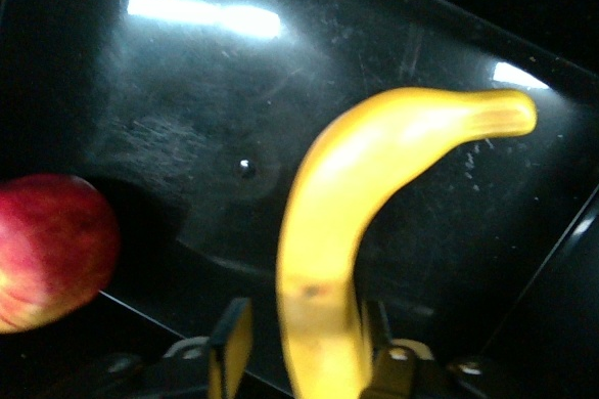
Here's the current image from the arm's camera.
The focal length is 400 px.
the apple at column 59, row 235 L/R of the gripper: left
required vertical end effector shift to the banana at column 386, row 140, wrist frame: up by 0.080 m
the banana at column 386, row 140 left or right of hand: right
